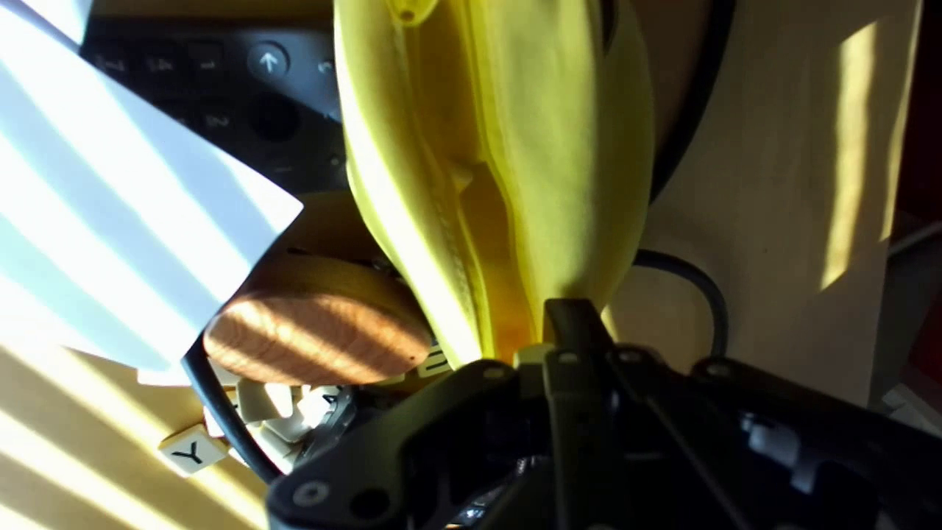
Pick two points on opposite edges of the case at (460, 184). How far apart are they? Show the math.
Physical span ≈ 8.9 cm
Endpoints: (349, 184), (650, 184)
Apparent span = 650 - 349 = 301 px
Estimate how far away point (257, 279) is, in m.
0.156
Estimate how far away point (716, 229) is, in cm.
25.5
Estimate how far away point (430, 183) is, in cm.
14.0
